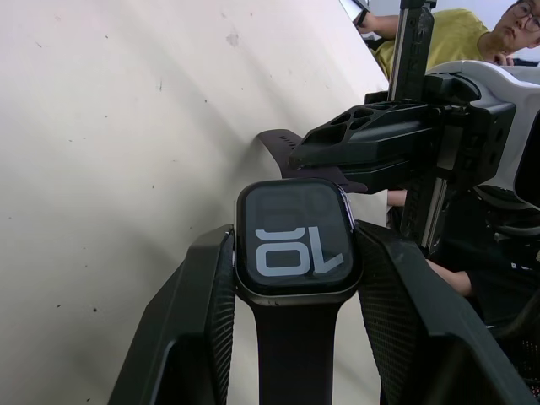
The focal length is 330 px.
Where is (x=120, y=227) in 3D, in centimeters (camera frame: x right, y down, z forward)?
(-6.1, 1.0, 13.4)

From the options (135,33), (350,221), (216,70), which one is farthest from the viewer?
(216,70)

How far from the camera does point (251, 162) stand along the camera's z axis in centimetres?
21.8

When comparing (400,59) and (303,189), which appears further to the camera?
(400,59)

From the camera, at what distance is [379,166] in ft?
0.428

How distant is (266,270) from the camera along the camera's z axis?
0.086m

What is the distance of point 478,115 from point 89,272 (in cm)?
16.3

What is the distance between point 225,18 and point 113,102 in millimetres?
152

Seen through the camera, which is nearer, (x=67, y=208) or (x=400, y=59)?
(x=67, y=208)

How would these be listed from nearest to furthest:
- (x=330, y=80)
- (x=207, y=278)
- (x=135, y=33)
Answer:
(x=207, y=278)
(x=135, y=33)
(x=330, y=80)

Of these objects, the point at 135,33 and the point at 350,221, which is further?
the point at 135,33

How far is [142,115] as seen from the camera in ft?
0.538

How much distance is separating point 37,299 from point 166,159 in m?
0.083

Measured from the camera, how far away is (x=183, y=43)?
21.0cm

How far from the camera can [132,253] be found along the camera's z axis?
0.133 meters

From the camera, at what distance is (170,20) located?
0.684ft

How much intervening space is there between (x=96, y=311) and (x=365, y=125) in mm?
117

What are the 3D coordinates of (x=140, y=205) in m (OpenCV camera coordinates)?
(-0.057, 0.001, 0.144)

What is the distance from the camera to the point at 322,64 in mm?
403

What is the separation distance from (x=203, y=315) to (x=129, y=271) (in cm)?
8.2

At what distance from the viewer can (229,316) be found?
0.079 meters

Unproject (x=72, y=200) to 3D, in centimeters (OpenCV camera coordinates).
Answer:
(-7.5, -0.1, 12.4)

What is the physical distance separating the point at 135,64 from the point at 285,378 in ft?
0.540
